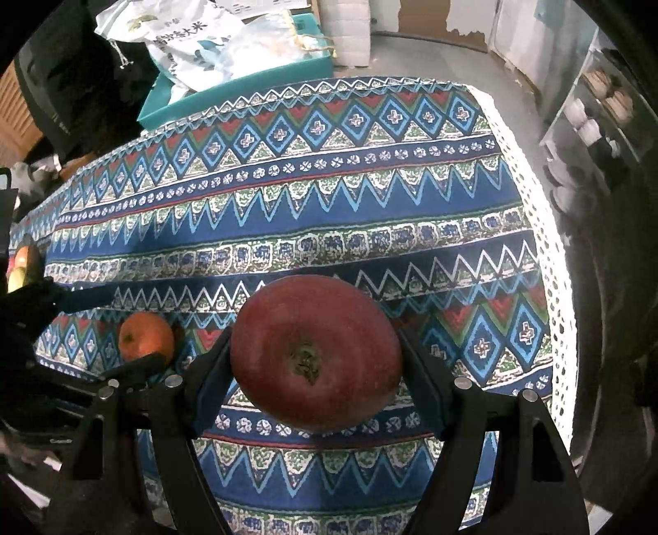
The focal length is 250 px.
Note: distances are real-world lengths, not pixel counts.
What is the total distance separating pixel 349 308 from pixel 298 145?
7.18 inches

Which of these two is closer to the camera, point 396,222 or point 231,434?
point 231,434

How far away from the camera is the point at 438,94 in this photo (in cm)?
19.0

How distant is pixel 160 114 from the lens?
0.312 meters

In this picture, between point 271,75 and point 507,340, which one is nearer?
point 507,340

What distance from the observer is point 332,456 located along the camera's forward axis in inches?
5.11

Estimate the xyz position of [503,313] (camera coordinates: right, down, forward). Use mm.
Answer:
(127, 32, 138)

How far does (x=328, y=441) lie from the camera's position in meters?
0.135

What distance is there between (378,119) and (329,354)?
8.29 inches

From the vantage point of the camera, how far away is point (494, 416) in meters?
0.056

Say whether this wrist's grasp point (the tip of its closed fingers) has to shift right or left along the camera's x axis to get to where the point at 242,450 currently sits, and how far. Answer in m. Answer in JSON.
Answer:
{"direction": "left", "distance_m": 0.053}

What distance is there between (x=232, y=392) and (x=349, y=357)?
0.124m

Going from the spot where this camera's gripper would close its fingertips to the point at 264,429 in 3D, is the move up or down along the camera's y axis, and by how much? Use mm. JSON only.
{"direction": "down", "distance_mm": 73}

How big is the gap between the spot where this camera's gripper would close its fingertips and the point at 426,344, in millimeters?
75

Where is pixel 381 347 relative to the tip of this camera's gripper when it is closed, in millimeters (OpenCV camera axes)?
(20, -9, -48)

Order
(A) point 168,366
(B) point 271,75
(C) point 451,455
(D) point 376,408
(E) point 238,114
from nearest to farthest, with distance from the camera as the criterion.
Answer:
(C) point 451,455
(D) point 376,408
(A) point 168,366
(E) point 238,114
(B) point 271,75

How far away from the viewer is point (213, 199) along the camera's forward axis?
0.215m

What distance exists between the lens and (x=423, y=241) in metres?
0.170

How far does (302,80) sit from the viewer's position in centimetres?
31.5

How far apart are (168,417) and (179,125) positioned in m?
0.294

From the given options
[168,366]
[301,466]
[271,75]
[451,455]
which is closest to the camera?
[451,455]

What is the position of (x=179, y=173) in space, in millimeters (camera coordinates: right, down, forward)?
(-147, -99, 227)

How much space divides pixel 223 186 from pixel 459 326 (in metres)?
0.226

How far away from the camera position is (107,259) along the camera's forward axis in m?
0.211

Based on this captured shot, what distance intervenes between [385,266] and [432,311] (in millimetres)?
45

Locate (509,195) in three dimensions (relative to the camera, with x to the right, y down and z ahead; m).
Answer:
(0.151, -0.056, 0.153)

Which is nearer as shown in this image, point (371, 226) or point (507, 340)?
point (507, 340)
